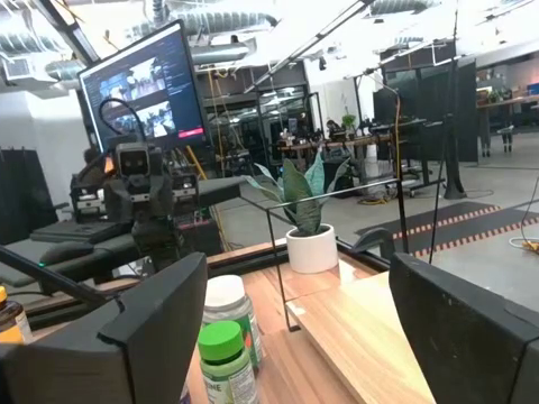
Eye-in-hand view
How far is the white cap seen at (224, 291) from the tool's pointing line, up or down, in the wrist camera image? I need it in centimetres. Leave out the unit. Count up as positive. -17.9
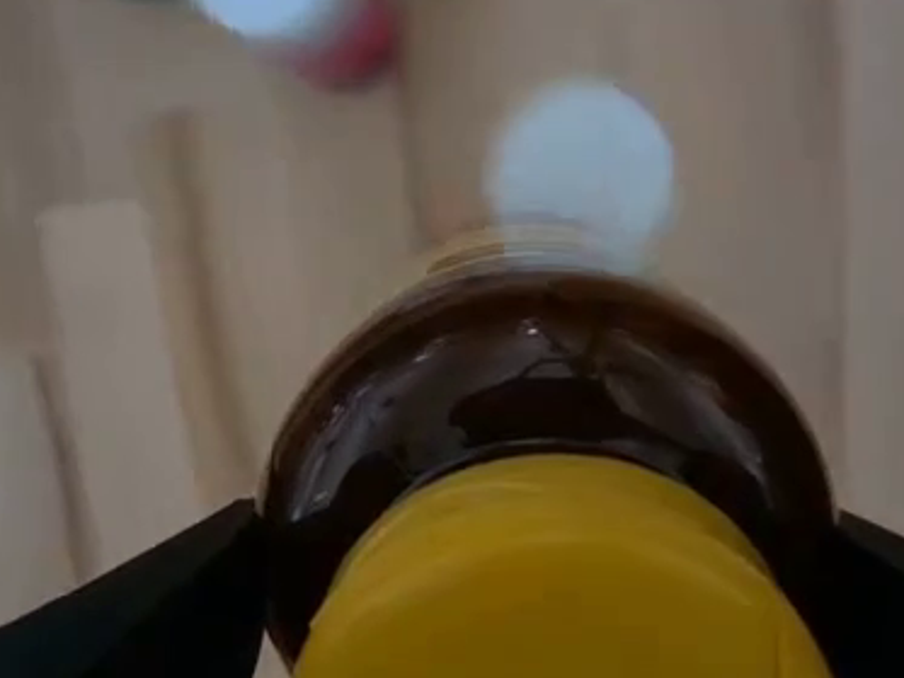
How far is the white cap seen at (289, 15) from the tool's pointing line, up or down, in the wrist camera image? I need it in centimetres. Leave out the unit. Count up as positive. +8.0
